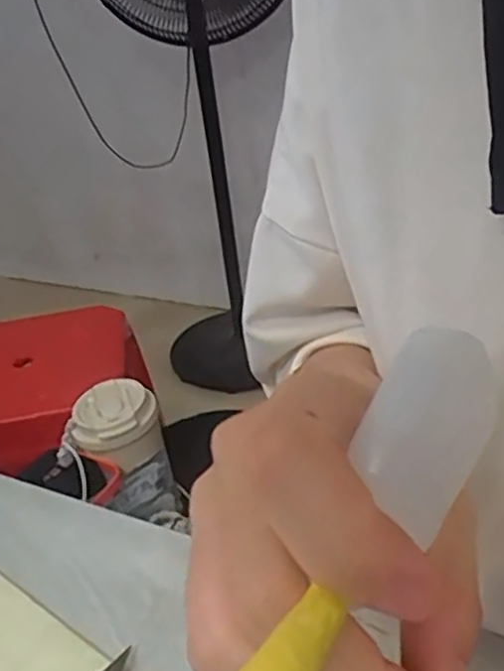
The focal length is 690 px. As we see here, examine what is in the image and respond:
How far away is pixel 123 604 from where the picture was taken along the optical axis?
29.7 centimetres

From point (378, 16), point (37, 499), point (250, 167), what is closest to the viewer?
point (378, 16)

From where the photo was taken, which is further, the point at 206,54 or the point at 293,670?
the point at 206,54

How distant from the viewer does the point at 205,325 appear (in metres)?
1.961

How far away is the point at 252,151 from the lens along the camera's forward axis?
1681 millimetres

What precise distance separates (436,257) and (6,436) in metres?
0.806

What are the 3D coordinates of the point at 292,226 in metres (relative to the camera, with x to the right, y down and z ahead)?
(0.018, -0.049, 0.308)

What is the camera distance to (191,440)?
92.5 centimetres

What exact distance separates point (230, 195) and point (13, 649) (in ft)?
4.864

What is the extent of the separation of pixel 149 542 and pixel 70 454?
40.2 cm

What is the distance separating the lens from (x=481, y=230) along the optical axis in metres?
0.199

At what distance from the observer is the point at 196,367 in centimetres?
175.6

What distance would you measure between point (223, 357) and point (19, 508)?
4.556ft

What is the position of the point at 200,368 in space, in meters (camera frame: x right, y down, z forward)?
(-0.127, 0.081, 1.738)

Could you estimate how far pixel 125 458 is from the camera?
2.326ft

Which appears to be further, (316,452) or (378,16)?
(378,16)

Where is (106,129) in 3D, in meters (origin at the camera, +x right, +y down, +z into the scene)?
(-0.468, -0.667, 2.230)

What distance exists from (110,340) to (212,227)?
122.0 centimetres

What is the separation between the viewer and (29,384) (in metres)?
1.031

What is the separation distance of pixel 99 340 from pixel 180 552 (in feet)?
2.647

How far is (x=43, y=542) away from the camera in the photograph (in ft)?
1.094

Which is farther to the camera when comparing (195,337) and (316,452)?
(195,337)

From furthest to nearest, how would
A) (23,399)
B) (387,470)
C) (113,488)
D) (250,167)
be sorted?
(250,167) → (23,399) → (113,488) → (387,470)
